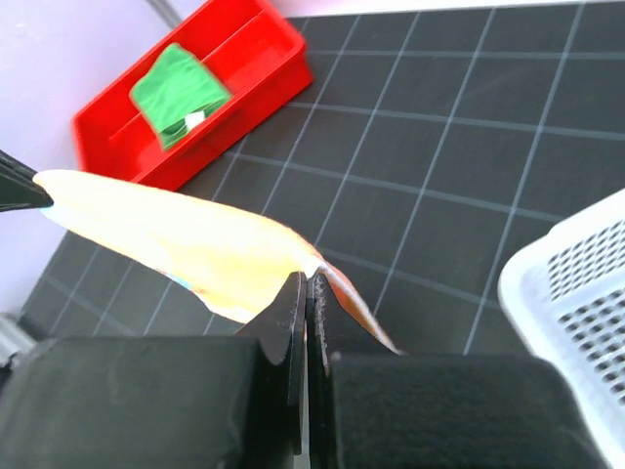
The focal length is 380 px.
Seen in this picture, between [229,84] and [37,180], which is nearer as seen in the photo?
[37,180]

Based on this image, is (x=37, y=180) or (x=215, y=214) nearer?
(x=215, y=214)

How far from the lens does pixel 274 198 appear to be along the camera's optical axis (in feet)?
1.854

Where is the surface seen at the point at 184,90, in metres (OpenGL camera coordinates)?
(-0.237, 0.262, -0.694)

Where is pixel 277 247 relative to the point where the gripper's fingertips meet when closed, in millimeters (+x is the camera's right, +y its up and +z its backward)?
(-13, 12, -13)

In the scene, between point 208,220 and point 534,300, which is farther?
point 534,300

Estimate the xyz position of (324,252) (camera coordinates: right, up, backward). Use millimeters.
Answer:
(14, -24, -496)

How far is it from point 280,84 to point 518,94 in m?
0.331

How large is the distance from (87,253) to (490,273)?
0.673 m

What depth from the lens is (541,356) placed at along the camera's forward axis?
0.272 meters

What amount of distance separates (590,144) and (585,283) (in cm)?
16.5

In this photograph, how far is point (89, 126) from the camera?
766 mm

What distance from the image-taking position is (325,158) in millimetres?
554

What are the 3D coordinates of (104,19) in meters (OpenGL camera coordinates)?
(-0.423, 0.435, -0.764)

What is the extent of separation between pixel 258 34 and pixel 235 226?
67.9cm

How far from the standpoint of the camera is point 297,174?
565mm

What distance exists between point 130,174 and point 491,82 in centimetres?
64.0

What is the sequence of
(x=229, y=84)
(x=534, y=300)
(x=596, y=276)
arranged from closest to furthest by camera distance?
(x=534, y=300)
(x=596, y=276)
(x=229, y=84)

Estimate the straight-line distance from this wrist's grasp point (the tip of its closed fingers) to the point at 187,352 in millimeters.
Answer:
117

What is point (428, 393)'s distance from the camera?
3.1 centimetres

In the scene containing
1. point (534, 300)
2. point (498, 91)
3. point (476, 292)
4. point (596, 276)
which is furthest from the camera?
point (498, 91)

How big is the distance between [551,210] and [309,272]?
366 mm

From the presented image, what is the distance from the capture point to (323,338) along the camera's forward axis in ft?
0.268

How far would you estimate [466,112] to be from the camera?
489mm

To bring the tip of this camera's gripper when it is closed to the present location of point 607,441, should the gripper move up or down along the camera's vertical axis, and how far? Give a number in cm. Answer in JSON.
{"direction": "down", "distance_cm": 11.3}

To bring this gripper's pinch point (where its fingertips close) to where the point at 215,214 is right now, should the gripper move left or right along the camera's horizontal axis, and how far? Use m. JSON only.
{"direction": "left", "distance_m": 0.046}

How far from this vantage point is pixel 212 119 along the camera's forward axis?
569 mm
